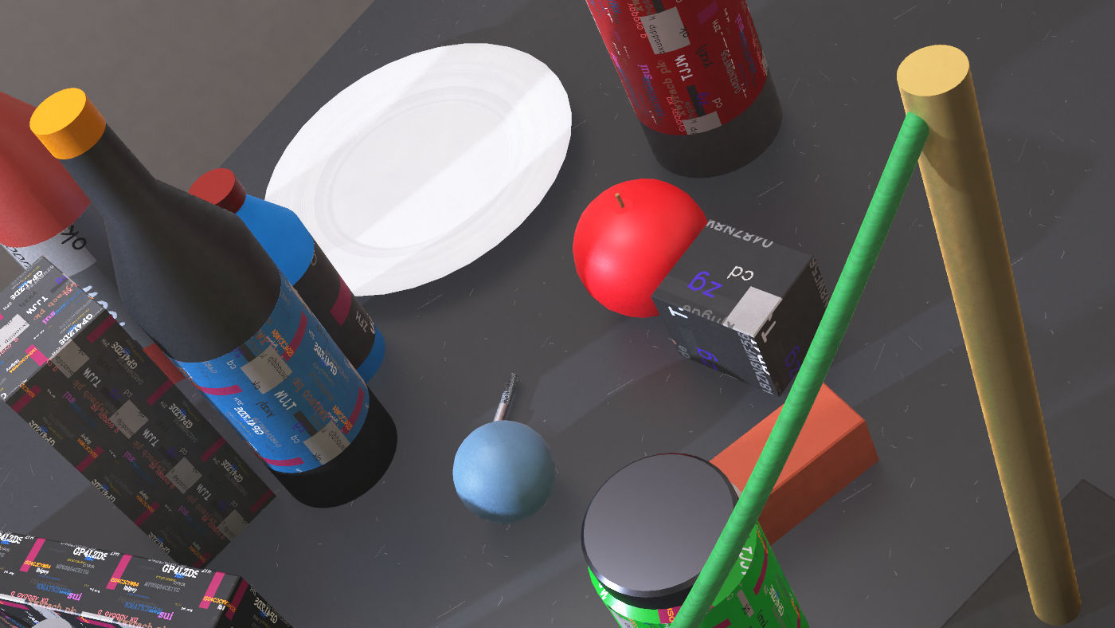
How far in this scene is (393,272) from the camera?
101.5 centimetres

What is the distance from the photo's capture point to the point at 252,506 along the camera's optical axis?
0.938 m

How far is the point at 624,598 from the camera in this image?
66.6cm

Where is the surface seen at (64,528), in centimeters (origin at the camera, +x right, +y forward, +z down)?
(-31.4, 99.4, 13.7)

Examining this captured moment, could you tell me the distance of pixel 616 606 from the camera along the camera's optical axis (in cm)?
67.9

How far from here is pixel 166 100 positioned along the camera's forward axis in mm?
1462

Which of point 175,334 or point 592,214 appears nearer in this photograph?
point 175,334

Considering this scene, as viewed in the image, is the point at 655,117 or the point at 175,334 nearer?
the point at 175,334

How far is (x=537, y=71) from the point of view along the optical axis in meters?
1.087

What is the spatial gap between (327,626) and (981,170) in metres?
0.514

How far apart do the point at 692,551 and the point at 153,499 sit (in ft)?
1.191

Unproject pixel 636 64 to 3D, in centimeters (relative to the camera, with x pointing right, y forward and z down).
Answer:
(4.7, 92.2, -14.7)

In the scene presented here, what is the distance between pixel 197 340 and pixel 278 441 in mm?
94

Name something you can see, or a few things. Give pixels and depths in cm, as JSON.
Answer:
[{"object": "bolt", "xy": [506, 398], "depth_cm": 92.4}, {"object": "ball", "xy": [504, 472], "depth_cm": 83.4}]

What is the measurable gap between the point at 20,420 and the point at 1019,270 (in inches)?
26.20

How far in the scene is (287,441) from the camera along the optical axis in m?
0.876

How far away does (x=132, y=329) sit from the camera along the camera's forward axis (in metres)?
0.999
